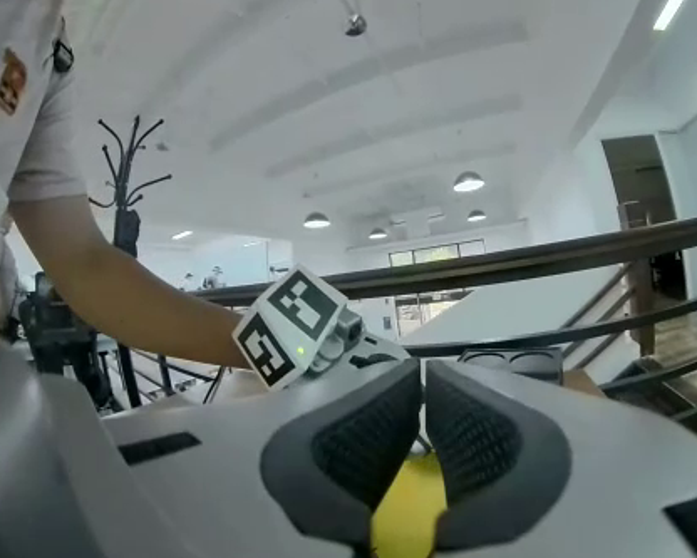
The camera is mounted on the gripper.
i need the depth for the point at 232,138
Approximately 15.3 ft
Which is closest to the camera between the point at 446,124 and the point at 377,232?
The point at 446,124
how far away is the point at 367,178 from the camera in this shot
Approximately 21.1 ft
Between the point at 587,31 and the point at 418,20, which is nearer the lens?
The point at 587,31
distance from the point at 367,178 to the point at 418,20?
Approximately 14.5 ft
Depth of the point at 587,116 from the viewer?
Approximately 4.6 ft
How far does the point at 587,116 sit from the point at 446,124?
Approximately 10.2 ft
